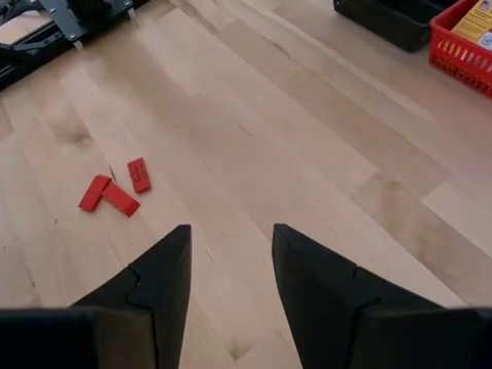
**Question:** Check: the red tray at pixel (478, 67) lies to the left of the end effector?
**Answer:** nope

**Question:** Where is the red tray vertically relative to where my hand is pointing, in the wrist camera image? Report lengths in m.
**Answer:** up: 0.047 m

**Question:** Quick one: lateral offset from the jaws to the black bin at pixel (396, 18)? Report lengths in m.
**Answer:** right: 0.218 m

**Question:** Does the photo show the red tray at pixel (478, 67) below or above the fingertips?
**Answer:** above

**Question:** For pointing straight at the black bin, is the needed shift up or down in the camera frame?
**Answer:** up

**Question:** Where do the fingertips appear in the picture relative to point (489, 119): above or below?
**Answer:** below

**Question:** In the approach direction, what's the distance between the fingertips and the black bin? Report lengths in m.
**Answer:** about 0.342 m

